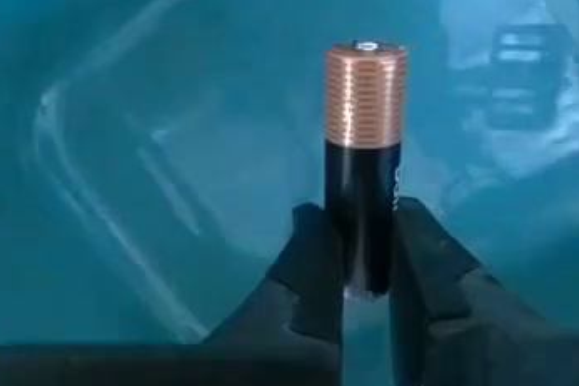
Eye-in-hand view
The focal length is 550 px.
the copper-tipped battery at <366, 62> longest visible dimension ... 41 mm
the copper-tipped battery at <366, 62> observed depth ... 87 mm
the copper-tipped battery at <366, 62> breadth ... 12 mm
